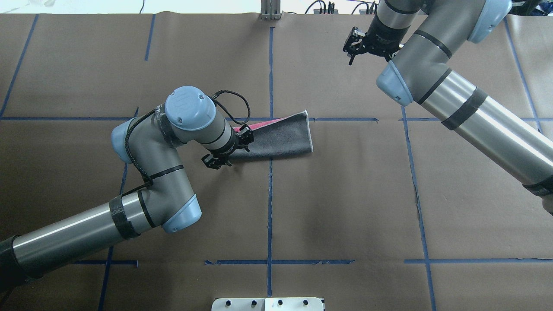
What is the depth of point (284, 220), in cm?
79.1
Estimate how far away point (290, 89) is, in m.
0.94
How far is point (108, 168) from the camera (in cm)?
83.8
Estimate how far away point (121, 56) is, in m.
0.97
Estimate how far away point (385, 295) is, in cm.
73.5
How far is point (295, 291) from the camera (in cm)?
73.2
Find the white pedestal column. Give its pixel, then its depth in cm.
(266, 303), 68.6 cm
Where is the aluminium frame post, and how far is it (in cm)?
(270, 9), 99.2 cm
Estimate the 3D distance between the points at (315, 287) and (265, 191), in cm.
26.8
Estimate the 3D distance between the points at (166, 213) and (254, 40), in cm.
67.2
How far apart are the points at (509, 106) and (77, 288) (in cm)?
129.7
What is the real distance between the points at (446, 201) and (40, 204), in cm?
108.1
